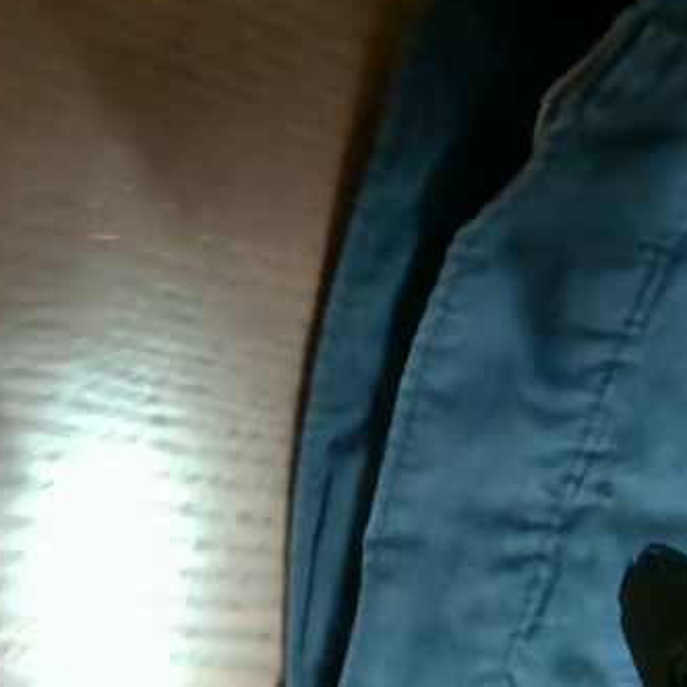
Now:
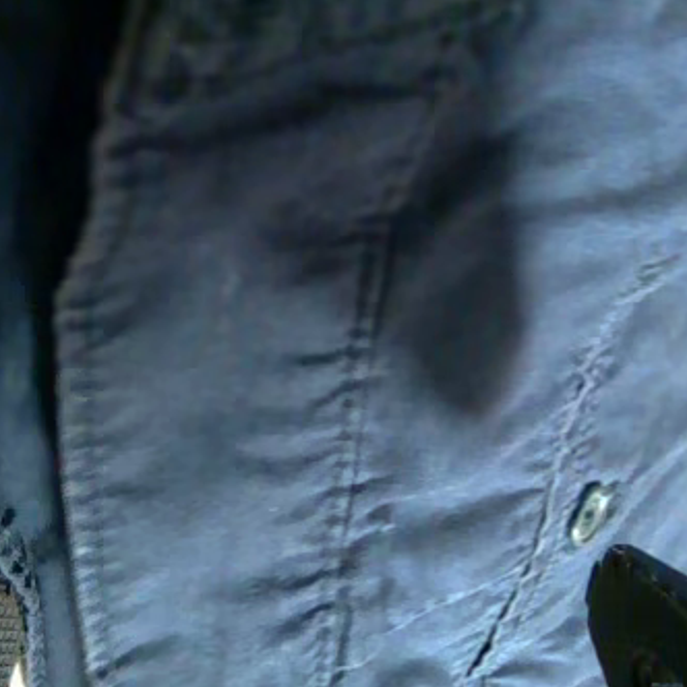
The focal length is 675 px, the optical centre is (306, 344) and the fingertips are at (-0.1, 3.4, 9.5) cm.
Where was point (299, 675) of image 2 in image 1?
[505, 612]
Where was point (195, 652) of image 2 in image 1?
[434, 560]
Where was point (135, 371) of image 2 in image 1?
[476, 304]
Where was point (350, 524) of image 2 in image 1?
[581, 486]
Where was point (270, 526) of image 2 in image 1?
[523, 464]
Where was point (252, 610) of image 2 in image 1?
[486, 538]
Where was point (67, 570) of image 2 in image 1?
[374, 452]
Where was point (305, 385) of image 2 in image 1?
[582, 354]
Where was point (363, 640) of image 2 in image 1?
[563, 600]
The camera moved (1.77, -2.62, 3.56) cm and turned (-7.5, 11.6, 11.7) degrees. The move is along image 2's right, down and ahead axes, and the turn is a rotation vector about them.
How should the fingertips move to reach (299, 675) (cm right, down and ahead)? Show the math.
Same point in image 1: (505, 612)
Lens distortion: small
Without the rotation = (505, 612) rotated by (7.5, -11.6, -11.7) degrees = (396, 477)
Disparity in y = 477 − 675 = -198 px
Pixels from centre = 477 − 344 = 133 px
Depth = (focal length × move down − pixels from centre × move ahead) / disparity = (675 × (-2.62) − 133 × 3.56) / (-198) = (-1768.5 − 473.48) / (-198) = -2241.98 / (-198) = 11.3 cm
Right of the camera = (x − centre x) × depth / focal length = (299 − 306) × 11.3 / 675 = -0.1 cm
Down from the camera = (y − centre y) × depth / focal length = (675 − 344) × 11.3 / 675 = 5.5 cm
Offset = (right, down, depth) − fingertips = (-0.1, 5.5, 11.3) − (-0.1, 3.4, 9.5) = (0.0, 2.1, 1.8) cm
Between the fingers? no
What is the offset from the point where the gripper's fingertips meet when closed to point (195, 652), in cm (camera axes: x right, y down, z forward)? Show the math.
Same point in image 1: (434, 560)
Lens distortion: small
Without the rotation = (434, 560) rotated by (7.5, -11.6, -11.7) degrees = (325, 448)
Disparity in y = 448 − 652 = -204 px
Pixels from centre = 448 − 344 = 104 px
Depth = (focal length × move down − pixels from centre × move ahead) / disparity = (675 × (-2.62) − 104 × 3.56) / (-204) = (-1768.5 − 370.24) / (-204) = -2138.74 / (-204) = 10.5 cm
Right of the camera = (x − centre x) × depth / focal length = (195 − 306) × 10.5 / 675 = -1.7 cm
Down from the camera = (y − centre y) × depth / focal length = (652 − 344) × 10.5 / 675 = 4.8 cm
Offset = (right, down, depth) − fingertips = (-1.7, 4.8, 10.5) − (-0.1, 3.4, 9.5) = (-1.6, 1.4, 1.0) cm
Between the fingers? maybe
